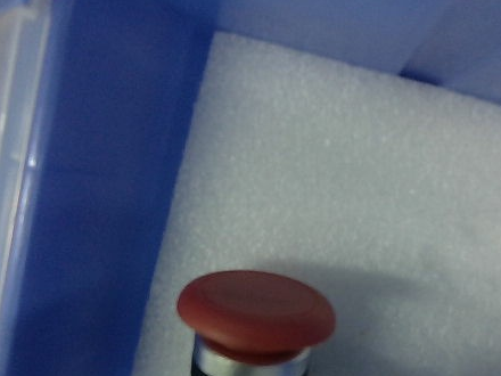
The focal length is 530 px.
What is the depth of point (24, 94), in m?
0.114
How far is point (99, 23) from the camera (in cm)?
11.8
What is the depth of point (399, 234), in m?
0.151
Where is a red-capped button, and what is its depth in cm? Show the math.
Location: (255, 317)
Opposite edges: (181, 317), (334, 317)
Size in the image = 334 - 181 = 153 px
Physical size ~ 3.8 cm
Distance = focal length * physical size / size in the image = 530 * 3.8 / 153 = 13.2 cm
